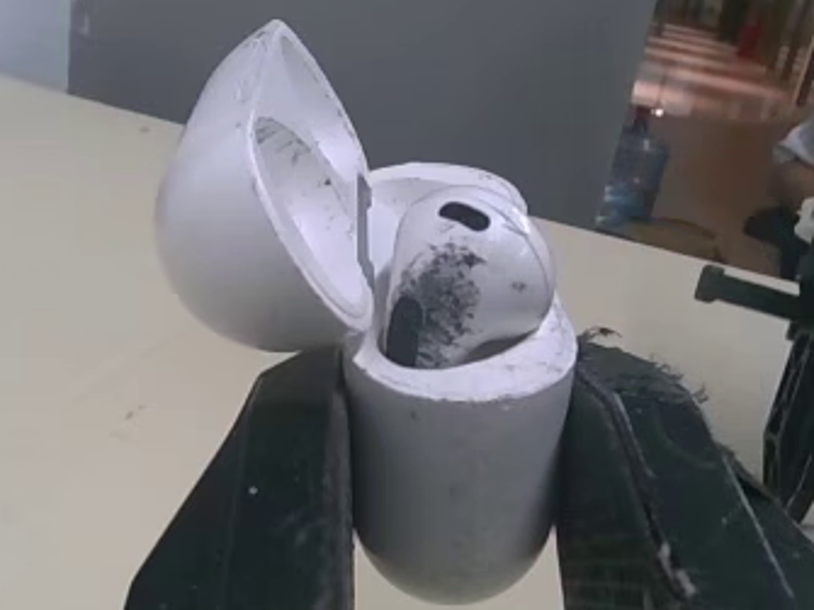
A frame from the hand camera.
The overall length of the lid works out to 30 millimeters.
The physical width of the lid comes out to 19 millimeters.
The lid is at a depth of 77 millimeters.
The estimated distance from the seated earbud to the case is 16 millimeters.
